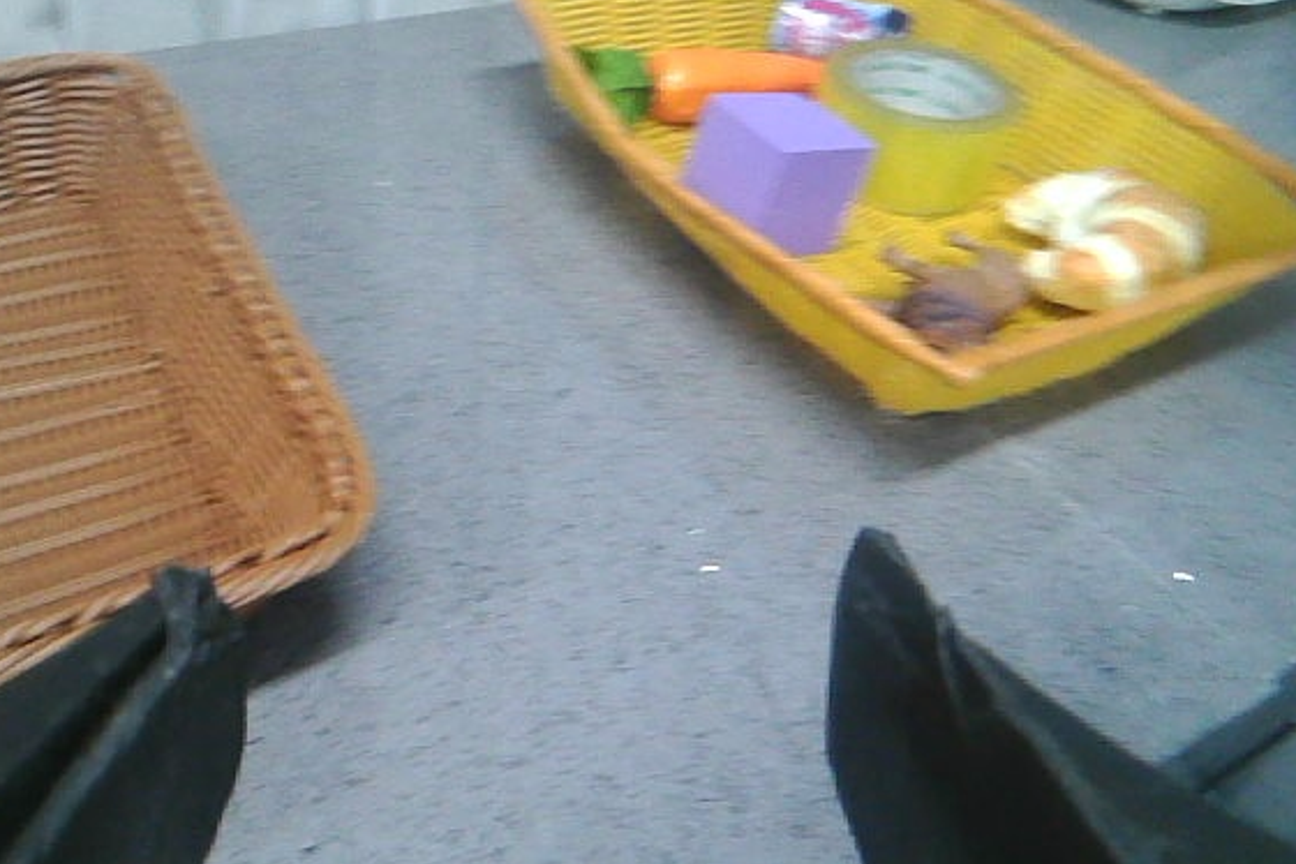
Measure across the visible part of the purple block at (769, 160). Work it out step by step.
Physical size ~ 8.2 cm
Opposite edges: (700, 126), (851, 201)
Apparent size = sqrt((851 - 700)**2 + (201 - 126)**2) = 169 px
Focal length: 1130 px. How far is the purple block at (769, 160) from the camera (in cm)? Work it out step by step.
Distance from the camera = focal length * physical size / apparent size = 1130 * 8.2 / 169 = 54.8 cm
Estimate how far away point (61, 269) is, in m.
0.498
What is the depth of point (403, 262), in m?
0.550
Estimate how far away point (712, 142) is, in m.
0.548
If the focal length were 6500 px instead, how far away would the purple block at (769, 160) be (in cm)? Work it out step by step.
Distance from the camera = focal length * physical size / apparent size = 6500 * 8.2 / 169 = 315.4 cm
